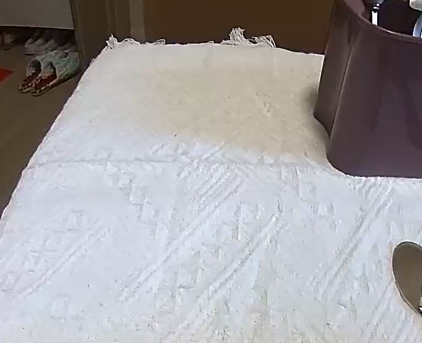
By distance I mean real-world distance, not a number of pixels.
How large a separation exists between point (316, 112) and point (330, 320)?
0.170 metres

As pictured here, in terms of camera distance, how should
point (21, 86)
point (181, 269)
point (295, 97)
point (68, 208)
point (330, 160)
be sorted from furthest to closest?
point (21, 86) → point (295, 97) → point (330, 160) → point (68, 208) → point (181, 269)

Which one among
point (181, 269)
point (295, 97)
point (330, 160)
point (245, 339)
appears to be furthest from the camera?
point (295, 97)

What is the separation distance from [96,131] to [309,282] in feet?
0.619

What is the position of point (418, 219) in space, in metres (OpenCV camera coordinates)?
(0.130, 0.026, 0.212)

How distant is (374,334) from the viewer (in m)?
0.159

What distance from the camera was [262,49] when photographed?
365 millimetres

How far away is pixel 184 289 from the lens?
182 millimetres

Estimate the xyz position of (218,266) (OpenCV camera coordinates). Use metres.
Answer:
(0.004, 0.049, 0.192)

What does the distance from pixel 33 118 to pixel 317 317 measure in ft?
4.165

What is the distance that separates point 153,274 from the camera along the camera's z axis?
0.623ft

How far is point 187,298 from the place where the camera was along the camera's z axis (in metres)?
0.179

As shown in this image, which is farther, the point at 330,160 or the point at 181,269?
the point at 330,160

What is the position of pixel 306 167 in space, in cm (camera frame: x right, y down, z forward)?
(6.2, -0.3, 24.2)

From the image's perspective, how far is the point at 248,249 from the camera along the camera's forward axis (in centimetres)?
19.9

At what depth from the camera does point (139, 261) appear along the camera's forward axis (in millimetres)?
196

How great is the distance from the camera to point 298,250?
7.77 inches

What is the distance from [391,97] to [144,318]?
6.90 inches

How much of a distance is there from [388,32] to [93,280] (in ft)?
0.642

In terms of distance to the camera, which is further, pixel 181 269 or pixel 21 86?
pixel 21 86

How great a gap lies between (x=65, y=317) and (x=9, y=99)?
4.664ft

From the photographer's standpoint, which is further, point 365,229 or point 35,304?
point 365,229

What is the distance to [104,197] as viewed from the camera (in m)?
0.229
